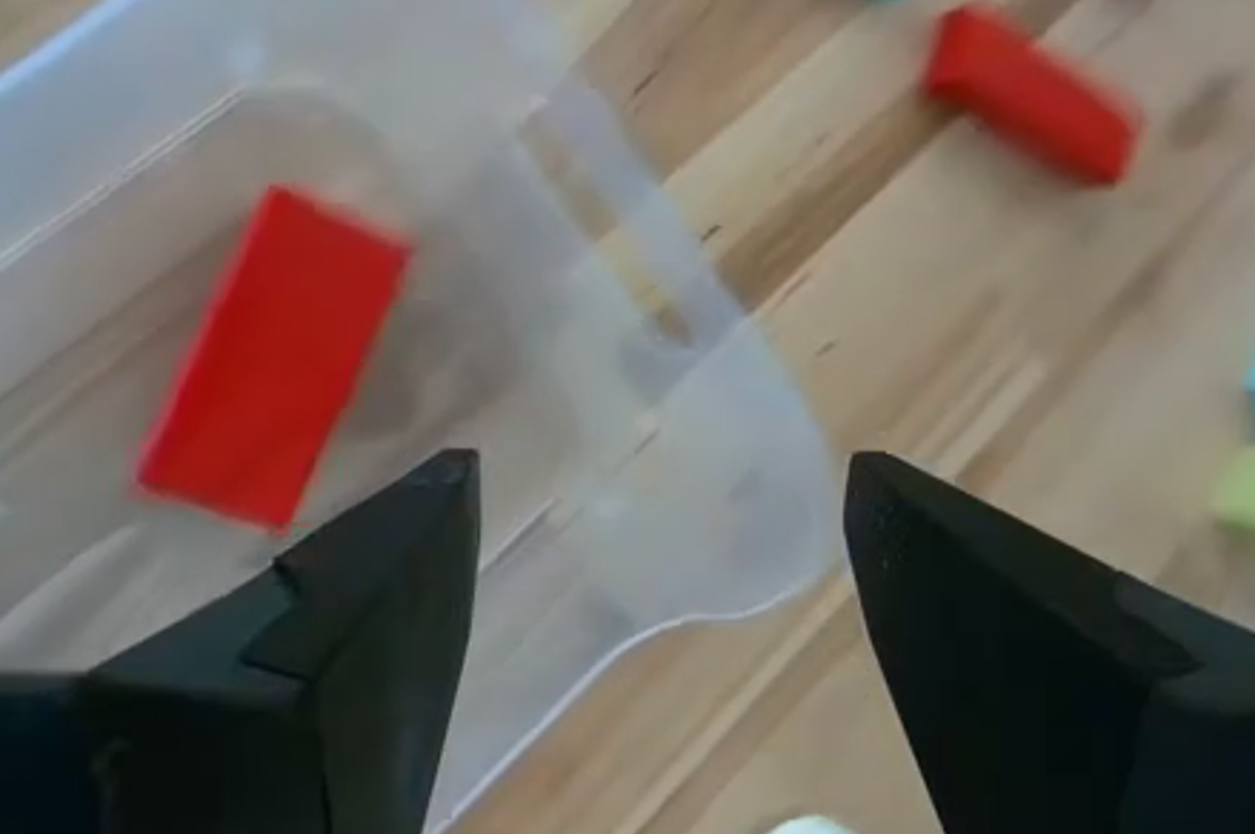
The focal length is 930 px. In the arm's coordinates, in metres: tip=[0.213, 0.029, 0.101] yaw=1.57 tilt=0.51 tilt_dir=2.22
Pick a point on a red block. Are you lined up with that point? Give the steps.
Red block: at (278, 352)
Where the gripper would land: (436, 398)
Error right in the picture: about -0.038 m
Error up in the picture: about 0.013 m
Picture right, in the arm's axes = (cos(yaw), sin(yaw)) = (cos(1.57), sin(1.57)) = (0.001, 1.000)
Picture up, in the arm's axes = (-sin(yaw), cos(yaw)) = (-1.000, 0.001)
Move = error right * picture right + error up * picture up = -0.038 * (0.001, 1.000) + 0.013 * (-1.000, 0.001) = (-0.013, -0.038) m
New position = tip + move = (0.213, 0.029) + (-0.013, -0.038) = (0.200, -0.009) m
Length of the move = sqrt((-0.013)^2 + (-0.038)^2) = 0.040 m
Lined up (within 0.02 m)? 0.040 >= 0.02, so no
